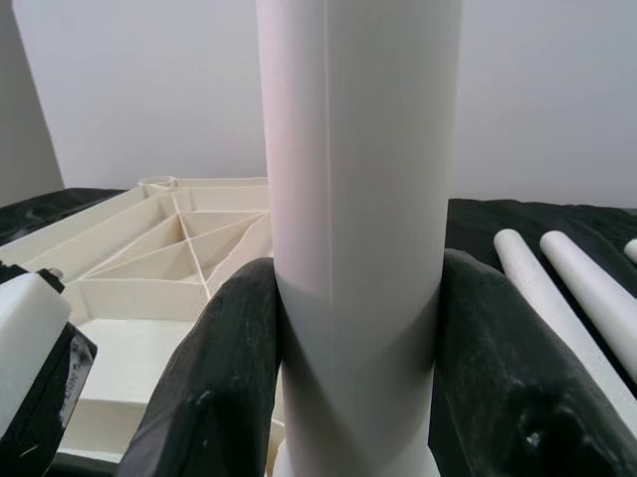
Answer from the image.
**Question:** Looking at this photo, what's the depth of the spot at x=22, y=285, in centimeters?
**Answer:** That's 8.1 cm.

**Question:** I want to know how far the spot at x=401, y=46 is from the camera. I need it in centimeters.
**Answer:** It's 6.0 cm away.

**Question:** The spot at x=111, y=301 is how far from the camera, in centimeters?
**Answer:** 28.2 cm or so.

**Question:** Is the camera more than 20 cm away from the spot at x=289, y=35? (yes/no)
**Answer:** no

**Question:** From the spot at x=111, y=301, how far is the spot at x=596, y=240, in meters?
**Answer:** Best guess: 0.457 m.

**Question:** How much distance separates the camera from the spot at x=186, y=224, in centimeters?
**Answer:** Looks like 42.5 cm.

